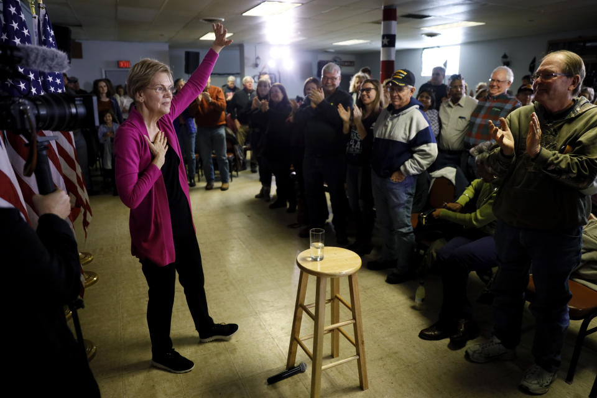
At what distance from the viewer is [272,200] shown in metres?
5.36

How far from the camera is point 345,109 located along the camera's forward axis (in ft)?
11.3

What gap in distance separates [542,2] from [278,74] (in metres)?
7.97

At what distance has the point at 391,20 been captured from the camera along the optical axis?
6.30 meters

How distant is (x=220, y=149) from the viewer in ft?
18.8

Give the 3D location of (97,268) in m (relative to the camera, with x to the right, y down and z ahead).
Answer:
(-1.68, 0.58, 3.30)

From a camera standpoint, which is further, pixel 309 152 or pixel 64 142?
pixel 309 152

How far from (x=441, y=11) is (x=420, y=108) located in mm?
4820

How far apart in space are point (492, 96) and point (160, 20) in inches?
247

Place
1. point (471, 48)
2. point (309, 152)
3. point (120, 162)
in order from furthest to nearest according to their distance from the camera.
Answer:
point (471, 48) > point (309, 152) > point (120, 162)

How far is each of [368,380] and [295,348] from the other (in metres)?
0.40

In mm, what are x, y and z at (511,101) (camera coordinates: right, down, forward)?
(1934, -889, 3586)

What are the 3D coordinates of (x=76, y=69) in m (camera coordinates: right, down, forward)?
(-5.93, -3.45, 10.57)

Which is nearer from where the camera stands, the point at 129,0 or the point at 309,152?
the point at 309,152

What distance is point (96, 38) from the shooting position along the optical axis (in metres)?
10.0

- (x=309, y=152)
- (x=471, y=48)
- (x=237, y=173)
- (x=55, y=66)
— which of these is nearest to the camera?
(x=55, y=66)

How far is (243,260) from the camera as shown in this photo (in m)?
3.47

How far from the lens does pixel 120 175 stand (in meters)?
1.64

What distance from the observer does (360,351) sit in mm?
1889

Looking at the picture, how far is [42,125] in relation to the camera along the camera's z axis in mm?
1215

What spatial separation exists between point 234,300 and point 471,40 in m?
10.6

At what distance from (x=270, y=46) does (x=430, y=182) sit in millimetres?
9782

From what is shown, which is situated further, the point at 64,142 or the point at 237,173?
the point at 237,173
